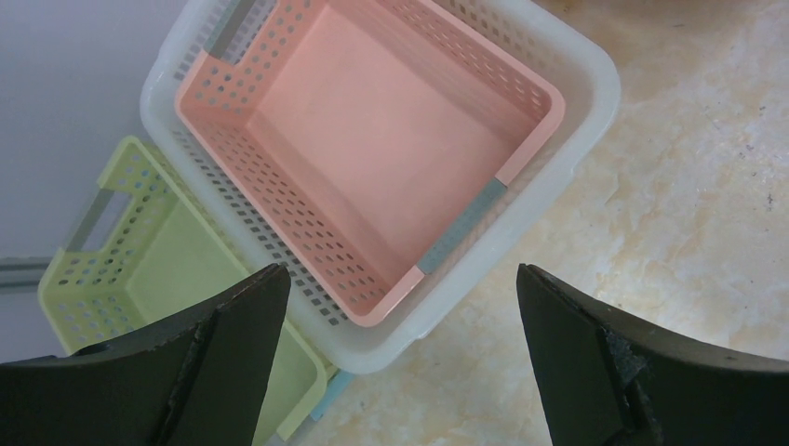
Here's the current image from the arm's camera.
Express, in the camera's frame, the shift needed to bring the grey handle at pixel [105, 209] to the location of the pink container at pixel [373, 123]: left/right, up/down, forward/back. right: 26.3 centimeters / up: 8.4 centimeters / back: 0.0 centimeters
Is the end effector positioned to the left of the basket at pixel [146, 260]? no
Which direction in the image, down or up, should the basket at pixel [146, 260] be moved toward the pink container at pixel [373, 123]? up
